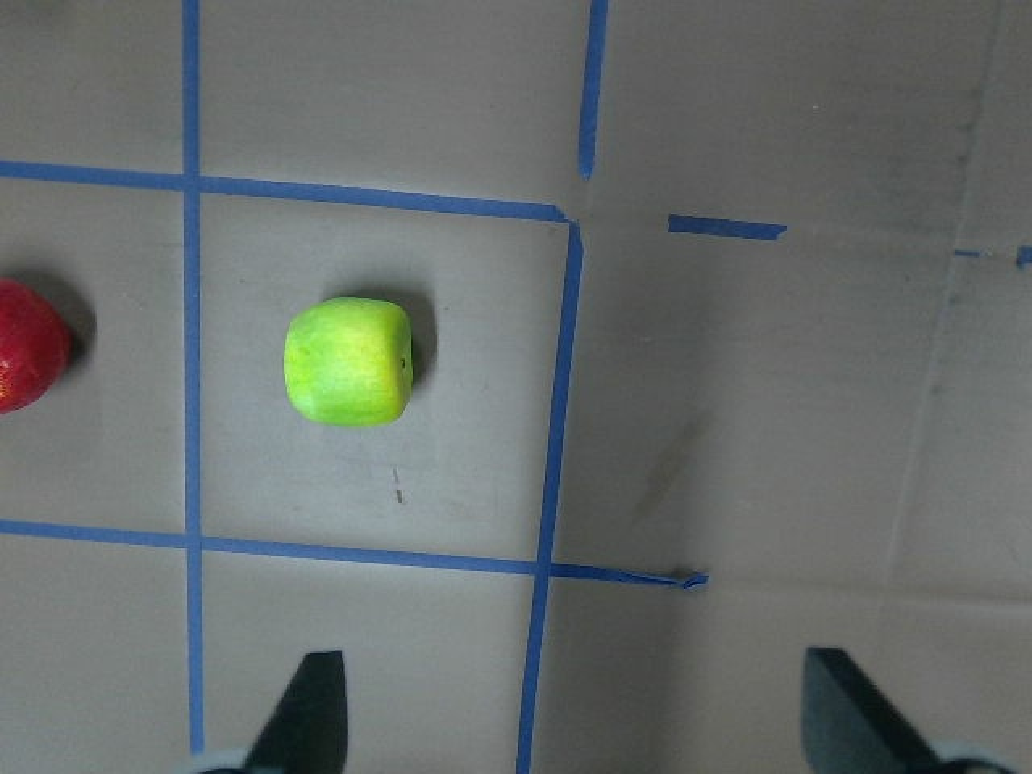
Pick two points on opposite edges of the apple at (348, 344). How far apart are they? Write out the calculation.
Real size ≈ 7.3 cm
Edges: (348, 297), (348, 424)
Size in the image = 424 - 297 = 127 px
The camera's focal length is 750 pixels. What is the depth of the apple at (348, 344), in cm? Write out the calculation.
Distance = focal length × real size / size in the image = 750 × 7.3 / 127 = 43.1 cm
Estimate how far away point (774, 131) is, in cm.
45.3
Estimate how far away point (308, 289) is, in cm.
47.7
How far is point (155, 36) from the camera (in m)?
0.443
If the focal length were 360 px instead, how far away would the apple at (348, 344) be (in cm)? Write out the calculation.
Distance = focal length × real size / size in the image = 360 × 7.3 / 127 = 20.7 cm
